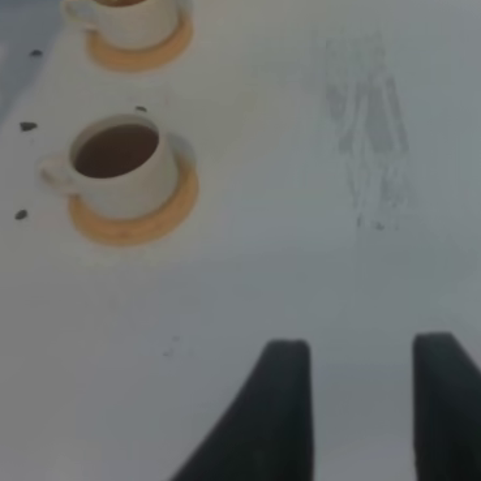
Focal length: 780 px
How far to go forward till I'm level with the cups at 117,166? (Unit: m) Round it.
0.29
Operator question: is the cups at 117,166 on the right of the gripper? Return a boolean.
False
